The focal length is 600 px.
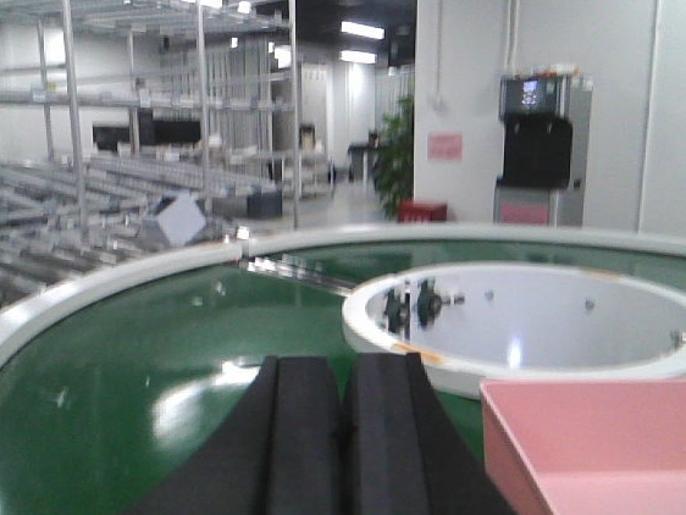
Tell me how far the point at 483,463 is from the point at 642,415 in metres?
0.157

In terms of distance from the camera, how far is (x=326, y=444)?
3.75 inches

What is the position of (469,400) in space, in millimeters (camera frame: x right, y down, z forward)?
(154, 175, 742)

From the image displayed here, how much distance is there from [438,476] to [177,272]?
1.298 meters

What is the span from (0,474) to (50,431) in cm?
8.1

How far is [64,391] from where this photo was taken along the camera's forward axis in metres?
0.756

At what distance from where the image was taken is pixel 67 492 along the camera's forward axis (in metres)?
0.556

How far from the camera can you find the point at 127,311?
1.066m

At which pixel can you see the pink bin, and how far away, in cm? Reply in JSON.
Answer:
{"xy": [630, 465], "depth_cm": 58.8}

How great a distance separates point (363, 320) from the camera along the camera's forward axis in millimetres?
919

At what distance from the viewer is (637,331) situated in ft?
3.571

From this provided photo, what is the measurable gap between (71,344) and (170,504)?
0.921 metres

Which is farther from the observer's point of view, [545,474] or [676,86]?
[676,86]

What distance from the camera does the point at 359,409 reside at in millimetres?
100

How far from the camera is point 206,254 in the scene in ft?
4.611

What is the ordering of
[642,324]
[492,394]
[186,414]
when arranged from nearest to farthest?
[492,394]
[186,414]
[642,324]

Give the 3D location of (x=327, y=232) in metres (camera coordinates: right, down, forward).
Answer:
(-0.041, -0.069, 1.636)

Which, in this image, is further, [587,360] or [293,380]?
[587,360]
